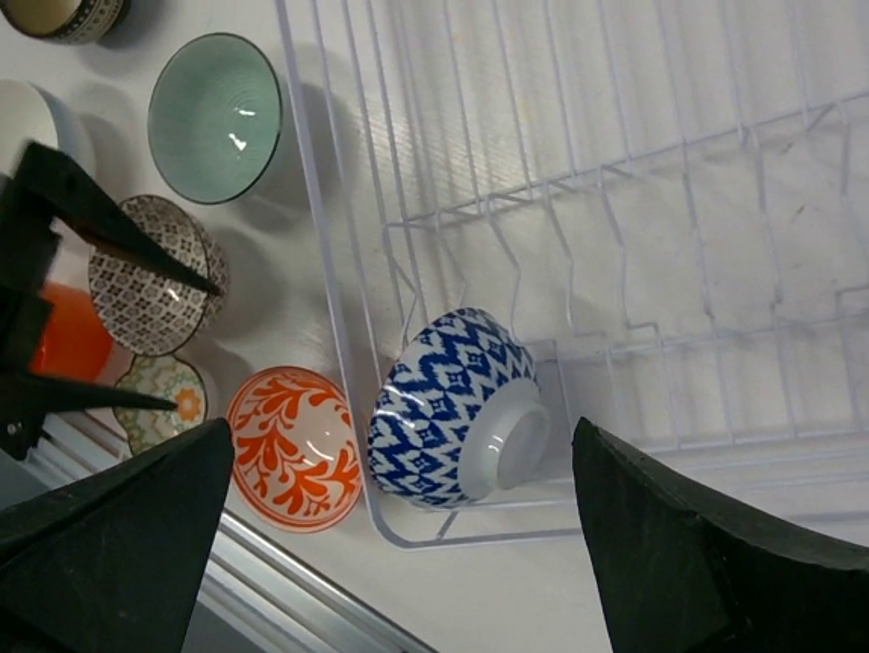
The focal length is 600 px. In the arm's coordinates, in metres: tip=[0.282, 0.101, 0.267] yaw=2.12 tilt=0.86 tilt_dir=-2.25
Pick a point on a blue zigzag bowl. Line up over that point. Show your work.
Blue zigzag bowl: at (460, 420)
Going straight down, the gripper lands at: (561, 359)
Error right in the image ≈ -0.029 m
Error up in the image ≈ -0.022 m
Image right, in the arm's axes = (cos(yaw), sin(yaw)) = (cos(2.12), sin(2.12)) = (-0.522, 0.853)
Image up, in the arm's axes = (-sin(yaw), cos(yaw)) = (-0.853, -0.522)
Move = error right × image right + error up × image up = -0.029 × (-0.522, 0.853) + (-0.022) × (-0.853, -0.522) = (0.034, -0.013) m
Target = tip + move = (0.282, 0.101) + (0.034, -0.013) = (0.316, 0.088) m
Distance to move = √(0.034² + (-0.013)²) = 0.036 m
Lined up before moving (within 0.02 m)? 0.036 ≥ 0.02, so no
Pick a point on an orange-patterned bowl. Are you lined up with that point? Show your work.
Orange-patterned bowl: at (295, 465)
Going straight down, the gripper lands at: (561, 359)
Error right in the image ≈ -0.192 m
Error up in the image ≈ -0.085 m
Image right, in the arm's axes = (cos(yaw), sin(yaw)) = (cos(2.12), sin(2.12)) = (-0.522, 0.853)
Image up, in the arm's axes = (-sin(yaw), cos(yaw)) = (-0.853, -0.522)
Move = error right × image right + error up × image up = -0.192 × (-0.522, 0.853) + (-0.085) × (-0.853, -0.522) = (0.173, -0.119) m
Target = tip + move = (0.282, 0.101) + (0.173, -0.119) = (0.455, -0.018) m
Distance to move = √(0.173² + (-0.119)²) = 0.210 m
Lined up (within 0.02 m)? 0.210 ≥ 0.02, so no
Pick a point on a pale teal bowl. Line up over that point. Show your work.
Pale teal bowl: at (215, 124)
Going straight down, the gripper lands at: (561, 359)
Error right in the image ≈ -0.253 m
Error up in the image ≈ 0.169 m
Image right, in the arm's axes = (cos(yaw), sin(yaw)) = (cos(2.12), sin(2.12)) = (-0.522, 0.853)
Image up, in the arm's axes = (-sin(yaw), cos(yaw)) = (-0.853, -0.522)
Move = error right × image right + error up × image up = -0.253 × (-0.522, 0.853) + 0.169 × (-0.853, -0.522) = (-0.012, -0.304) m
Target = tip + move = (0.282, 0.101) + (-0.012, -0.304) = (0.270, -0.203) m
Distance to move = √((-0.012)² + (-0.304)²) = 0.304 m
Lined up before moving (within 0.02 m)? 0.304 ≥ 0.02, so no
